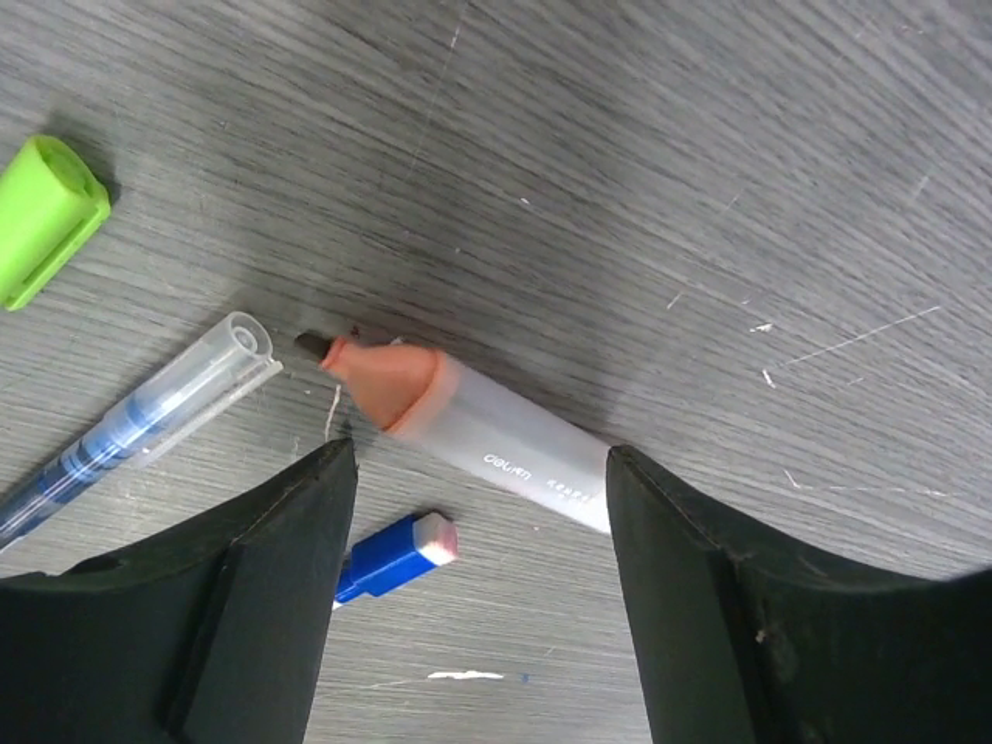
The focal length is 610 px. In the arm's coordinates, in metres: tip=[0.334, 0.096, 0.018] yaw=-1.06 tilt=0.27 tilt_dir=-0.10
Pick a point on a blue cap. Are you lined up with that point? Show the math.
Blue cap: at (411, 546)
Where the gripper would land: (478, 451)
Error right in the image ≈ -0.019 m
Error up in the image ≈ -0.032 m
Image right, in the arm's axes = (cos(yaw), sin(yaw)) = (cos(-1.06), sin(-1.06)) = (0.489, -0.872)
Image up, in the arm's axes = (-sin(yaw), cos(yaw)) = (0.872, 0.489)
Move = error right * image right + error up * image up = -0.019 * (0.489, -0.872) + (-0.032) * (0.872, 0.489) = (-0.037, 0.001) m
New position = tip + move = (0.334, 0.096) + (-0.037, 0.001) = (0.297, 0.097) m
Length of the move = sqrt((-0.037)^2 + 0.001^2) = 0.037 m
Lined up (within 0.02 m)? 0.037 >= 0.02, so no
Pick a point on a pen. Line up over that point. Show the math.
Pen: at (228, 363)
Where the gripper would land: (478, 451)
Error right in the image ≈ -0.051 m
Error up in the image ≈ 0.034 m
Image right, in the arm's axes = (cos(yaw), sin(yaw)) = (cos(-1.06), sin(-1.06)) = (0.489, -0.872)
Image up, in the arm's axes = (-sin(yaw), cos(yaw)) = (0.872, 0.489)
Move = error right * image right + error up * image up = -0.051 * (0.489, -0.872) + 0.034 * (0.872, 0.489) = (0.005, 0.061) m
New position = tip + move = (0.334, 0.096) + (0.005, 0.061) = (0.339, 0.157) m
Length of the move = sqrt(0.005^2 + 0.061^2) = 0.061 m
Lined up before the move (within 0.02 m)? 0.061 >= 0.02, so no
